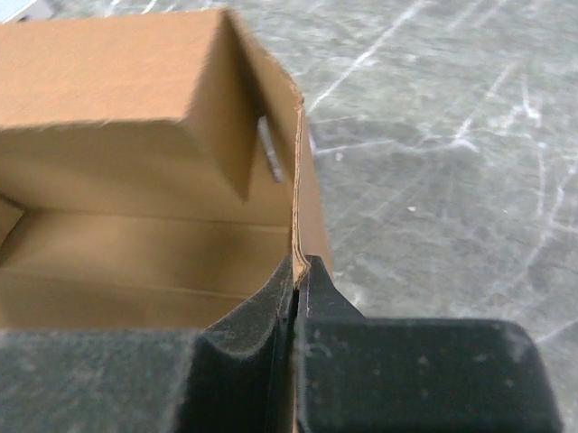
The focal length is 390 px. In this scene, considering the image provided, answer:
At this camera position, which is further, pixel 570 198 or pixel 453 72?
pixel 453 72

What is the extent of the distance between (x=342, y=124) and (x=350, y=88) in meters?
0.039

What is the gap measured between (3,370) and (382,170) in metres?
0.320

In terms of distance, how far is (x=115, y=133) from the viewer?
6.72 inches

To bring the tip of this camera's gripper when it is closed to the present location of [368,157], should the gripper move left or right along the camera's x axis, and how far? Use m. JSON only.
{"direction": "right", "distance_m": 0.064}

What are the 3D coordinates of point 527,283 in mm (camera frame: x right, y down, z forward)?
(184, 52, 288)

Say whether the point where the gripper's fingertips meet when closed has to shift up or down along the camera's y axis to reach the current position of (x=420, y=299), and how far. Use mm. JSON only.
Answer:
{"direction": "down", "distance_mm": 46}

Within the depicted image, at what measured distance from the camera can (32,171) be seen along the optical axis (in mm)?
229

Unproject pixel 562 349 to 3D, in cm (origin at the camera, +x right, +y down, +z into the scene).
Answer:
(20.1, 9.8, 27.1)

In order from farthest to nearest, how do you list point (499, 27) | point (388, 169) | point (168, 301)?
1. point (499, 27)
2. point (388, 169)
3. point (168, 301)

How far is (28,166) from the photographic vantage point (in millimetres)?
220

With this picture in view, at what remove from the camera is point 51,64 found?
17.3 centimetres

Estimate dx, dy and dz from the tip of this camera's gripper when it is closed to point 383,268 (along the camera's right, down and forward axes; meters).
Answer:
(0.069, 0.023, 0.158)

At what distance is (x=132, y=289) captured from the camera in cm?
30.7

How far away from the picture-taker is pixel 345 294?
0.306 m

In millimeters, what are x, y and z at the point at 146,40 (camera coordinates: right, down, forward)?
(-59, -74, 168)

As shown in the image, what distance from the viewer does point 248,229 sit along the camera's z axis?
30.6 cm

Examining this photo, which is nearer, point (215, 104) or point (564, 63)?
point (215, 104)

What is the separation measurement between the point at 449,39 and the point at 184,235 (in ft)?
0.990

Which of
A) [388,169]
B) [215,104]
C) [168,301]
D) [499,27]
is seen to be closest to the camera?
[215,104]

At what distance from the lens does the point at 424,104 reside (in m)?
0.344

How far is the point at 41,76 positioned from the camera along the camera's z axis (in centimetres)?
17.2

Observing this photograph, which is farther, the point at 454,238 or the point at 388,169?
the point at 388,169

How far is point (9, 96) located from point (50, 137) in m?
0.021

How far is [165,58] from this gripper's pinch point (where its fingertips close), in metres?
0.101

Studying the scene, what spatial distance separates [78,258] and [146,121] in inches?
8.04

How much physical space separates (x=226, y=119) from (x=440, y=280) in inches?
8.21
